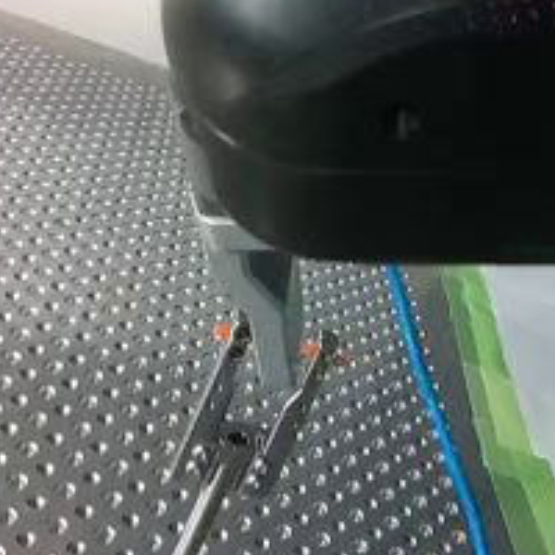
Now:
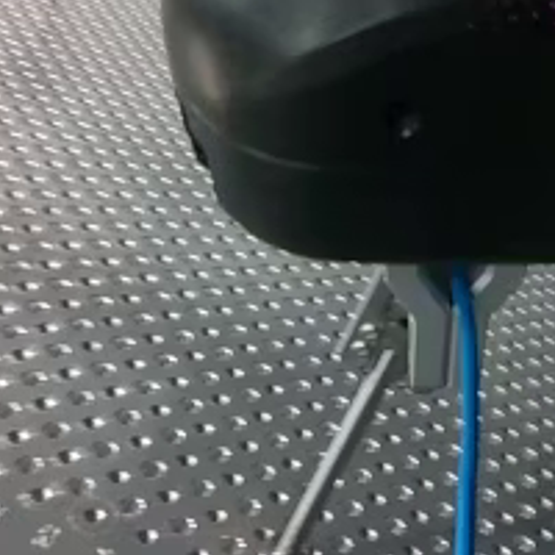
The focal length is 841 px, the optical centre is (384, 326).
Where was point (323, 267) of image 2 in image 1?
[121, 330]
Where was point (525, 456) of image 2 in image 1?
[352, 490]
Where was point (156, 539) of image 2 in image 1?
out of view
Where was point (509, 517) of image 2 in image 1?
out of view
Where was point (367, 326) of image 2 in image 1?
[203, 445]
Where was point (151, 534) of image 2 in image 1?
out of view
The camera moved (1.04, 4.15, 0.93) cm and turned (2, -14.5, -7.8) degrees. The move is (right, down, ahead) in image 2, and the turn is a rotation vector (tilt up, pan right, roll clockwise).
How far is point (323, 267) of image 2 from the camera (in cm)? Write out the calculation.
Same point in image 1: (121, 330)
Lens distortion: small
Without the rotation = (121, 330) rotated by (-2, 14.5, 7.8) degrees = (341, 339)
Parallax in y = 339 − 267 = 72 px
Pixels from centre = 339 − 326 = 13 px
Depth = (focal length × move down − pixels from centre × move ahead) / parallax = (841 × 4.15 − 13 × 0.93) / 72 = (3490.15 − 12.09) / 72 = 3478.06 / 72 = 48.3 cm
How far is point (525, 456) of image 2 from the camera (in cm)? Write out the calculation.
Same point in image 1: (352, 490)
Lens distortion: small
Without the rotation = (352, 490) rotated by (-2, 14.5, 7.8) degrees = (543, 533)
Parallax in y = 533 − 456 = 77 px
Pixels from centre = 533 − 326 = 207 px
Depth = (focal length × move down − pixels from centre × move ahead) / parallax = (841 × 4.15 − 207 × 0.93) / 77 = (3490.15 − 192.51) / 77 = 3297.64 / 77 = 42.8 cm
